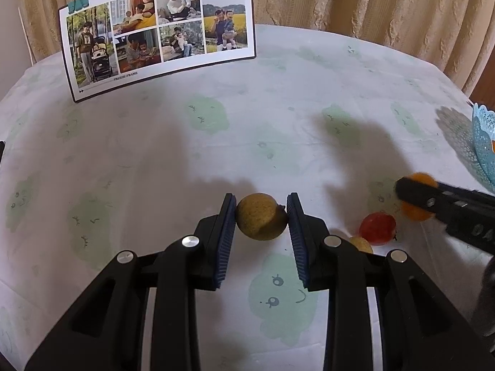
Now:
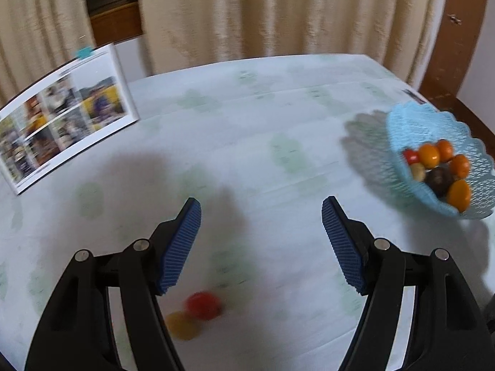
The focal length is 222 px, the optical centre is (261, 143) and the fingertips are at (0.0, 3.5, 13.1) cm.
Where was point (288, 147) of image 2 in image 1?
[404, 114]
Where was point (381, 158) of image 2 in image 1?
[463, 142]
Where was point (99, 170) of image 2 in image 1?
[216, 88]
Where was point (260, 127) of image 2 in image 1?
[379, 93]
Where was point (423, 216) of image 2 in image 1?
[492, 192]
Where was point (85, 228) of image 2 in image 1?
[202, 141]
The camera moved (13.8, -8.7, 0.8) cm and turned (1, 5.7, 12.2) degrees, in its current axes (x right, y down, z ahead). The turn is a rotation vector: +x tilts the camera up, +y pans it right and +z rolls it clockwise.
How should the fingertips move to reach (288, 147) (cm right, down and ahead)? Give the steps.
In image 1: (404, 114)
Lens distortion: too large to triangulate
Estimated depth: about 29.5 cm
Right of the camera = (x - centre x) * depth / focal length = (288 - 261) * 29.5 / 222 = 3.6 cm
Down from the camera = (y - centre y) * depth / focal length = (147 - 143) * 29.5 / 222 = 0.5 cm
Offset = (right, down, depth) - fingertips = (3.6, 0.5, 29.5) - (0.0, 3.5, 13.1) = (3.6, -3.0, 16.4) cm
Would the fingertips close on that exact spot? no
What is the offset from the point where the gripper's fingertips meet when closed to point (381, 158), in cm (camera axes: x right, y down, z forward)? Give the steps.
In image 1: (463, 142)
Lens distortion: too large to triangulate
Estimated depth: about 28.2 cm
Right of the camera: about 17.0 cm
Down from the camera: about 2.2 cm
Offset = (right, down, depth) - fingertips = (17.0, 2.2, 28.2) - (0.0, 3.5, 13.1) = (17.0, -1.3, 15.1) cm
Would the fingertips close on that exact spot? no
